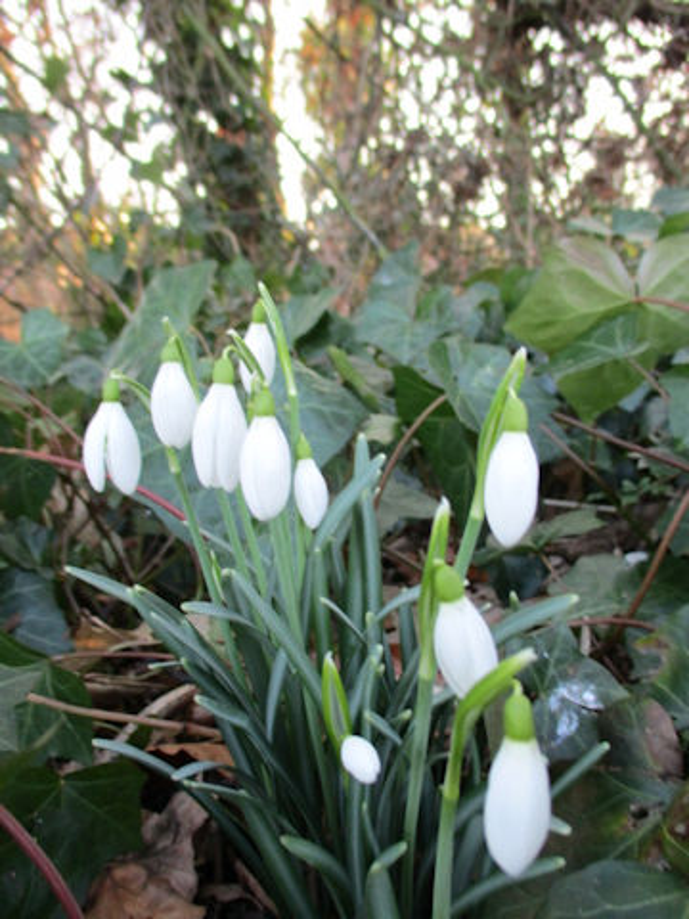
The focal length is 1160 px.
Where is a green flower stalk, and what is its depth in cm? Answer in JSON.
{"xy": [485, 456], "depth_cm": 18.0}
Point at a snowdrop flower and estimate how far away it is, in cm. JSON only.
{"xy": [517, 791], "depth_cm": 15.2}
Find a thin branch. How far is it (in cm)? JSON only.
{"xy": [125, 717], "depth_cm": 23.6}
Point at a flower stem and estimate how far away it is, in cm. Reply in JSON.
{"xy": [194, 529], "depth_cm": 21.5}
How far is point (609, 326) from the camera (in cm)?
30.9
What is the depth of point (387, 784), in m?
0.207
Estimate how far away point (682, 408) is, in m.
0.280
